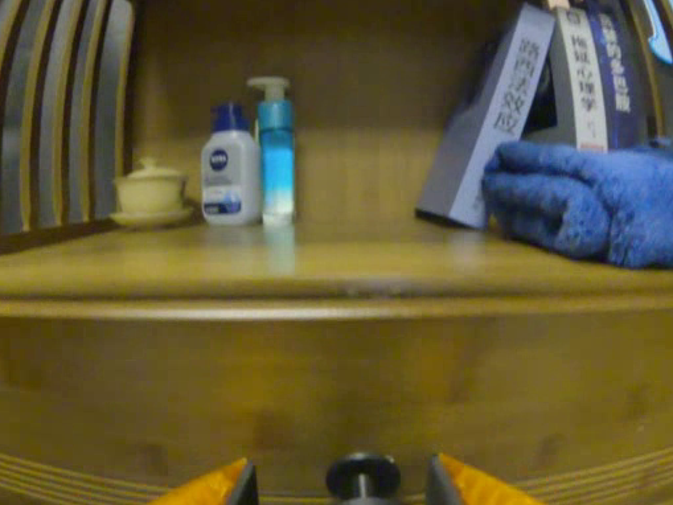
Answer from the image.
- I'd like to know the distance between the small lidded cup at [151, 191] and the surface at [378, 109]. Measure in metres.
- 0.276 metres
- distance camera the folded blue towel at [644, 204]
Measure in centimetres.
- 14.6 centimetres
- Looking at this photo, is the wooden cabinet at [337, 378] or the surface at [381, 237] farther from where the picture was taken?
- the surface at [381, 237]
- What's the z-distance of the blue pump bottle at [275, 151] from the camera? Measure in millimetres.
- 421 millimetres
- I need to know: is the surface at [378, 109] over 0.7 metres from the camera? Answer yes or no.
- no
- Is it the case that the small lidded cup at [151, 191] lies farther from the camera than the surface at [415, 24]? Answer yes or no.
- no
